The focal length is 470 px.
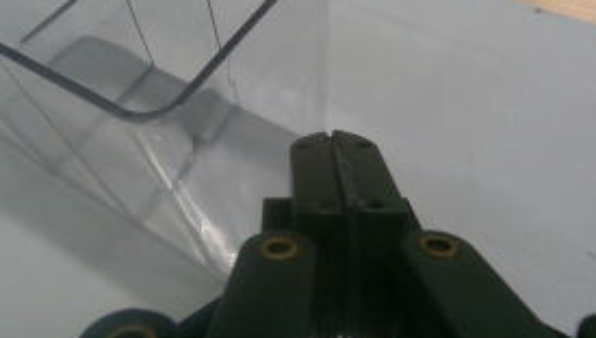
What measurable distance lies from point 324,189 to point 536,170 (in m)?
0.11

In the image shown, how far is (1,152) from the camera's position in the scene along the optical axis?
177 mm

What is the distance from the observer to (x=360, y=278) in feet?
0.26

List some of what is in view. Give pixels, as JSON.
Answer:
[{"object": "clear organizer", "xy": [98, 48]}]

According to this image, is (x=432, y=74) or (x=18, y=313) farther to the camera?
(x=432, y=74)

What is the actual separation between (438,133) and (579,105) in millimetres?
56

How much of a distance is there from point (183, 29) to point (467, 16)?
126mm

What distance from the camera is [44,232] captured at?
0.16m

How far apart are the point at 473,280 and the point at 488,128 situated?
0.400 ft

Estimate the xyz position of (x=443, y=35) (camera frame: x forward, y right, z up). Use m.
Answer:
(0.199, 0.062, 0.057)

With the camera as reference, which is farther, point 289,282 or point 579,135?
point 579,135

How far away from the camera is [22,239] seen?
15.9cm

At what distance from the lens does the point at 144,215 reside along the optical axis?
0.15m

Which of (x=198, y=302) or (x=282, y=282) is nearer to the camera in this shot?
(x=282, y=282)

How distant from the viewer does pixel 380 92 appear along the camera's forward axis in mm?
185

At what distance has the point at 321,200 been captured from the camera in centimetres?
8.2

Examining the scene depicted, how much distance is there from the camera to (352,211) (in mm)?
78

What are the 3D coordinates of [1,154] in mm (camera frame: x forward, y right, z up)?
(177, -114, 5)
